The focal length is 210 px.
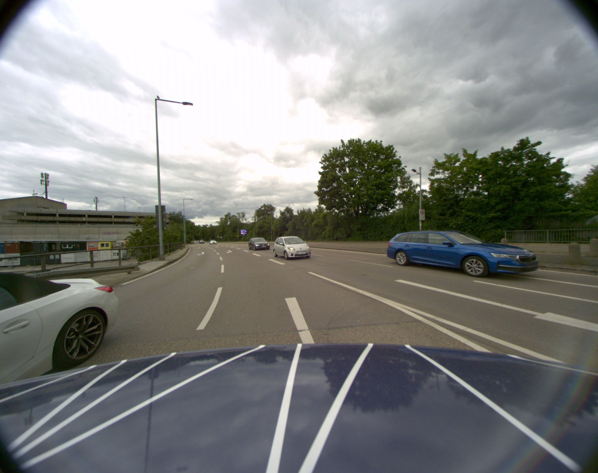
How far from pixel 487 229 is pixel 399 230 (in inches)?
347

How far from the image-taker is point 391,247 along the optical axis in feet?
30.5

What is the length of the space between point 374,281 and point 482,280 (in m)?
3.29

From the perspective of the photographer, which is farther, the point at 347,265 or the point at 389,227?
the point at 389,227

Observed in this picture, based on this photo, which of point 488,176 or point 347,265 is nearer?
point 347,265

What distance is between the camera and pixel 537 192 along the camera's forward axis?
1617cm

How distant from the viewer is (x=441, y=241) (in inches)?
289

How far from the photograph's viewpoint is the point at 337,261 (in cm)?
1204

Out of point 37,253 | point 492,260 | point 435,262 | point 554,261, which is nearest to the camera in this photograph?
point 492,260

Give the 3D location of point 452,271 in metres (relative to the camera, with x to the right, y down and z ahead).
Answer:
(5.00, 1.06, 6.91)

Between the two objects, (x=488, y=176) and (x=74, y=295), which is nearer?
(x=74, y=295)

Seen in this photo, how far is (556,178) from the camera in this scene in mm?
19316

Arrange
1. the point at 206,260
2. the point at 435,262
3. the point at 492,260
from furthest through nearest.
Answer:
1. the point at 206,260
2. the point at 435,262
3. the point at 492,260

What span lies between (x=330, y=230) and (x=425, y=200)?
17205 millimetres

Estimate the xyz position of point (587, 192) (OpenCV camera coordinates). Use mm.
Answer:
(37013, -5962, 27077)

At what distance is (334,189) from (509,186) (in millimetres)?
17915

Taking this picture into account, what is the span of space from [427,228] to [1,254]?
297 feet

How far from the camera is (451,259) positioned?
6.89 m

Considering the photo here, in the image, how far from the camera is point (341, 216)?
3722 cm

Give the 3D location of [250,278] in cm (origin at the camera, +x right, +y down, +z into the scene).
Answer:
(-192, 155, 813)

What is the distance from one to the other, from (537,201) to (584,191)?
1669cm

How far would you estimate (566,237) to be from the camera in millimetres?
20059

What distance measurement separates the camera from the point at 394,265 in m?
9.09
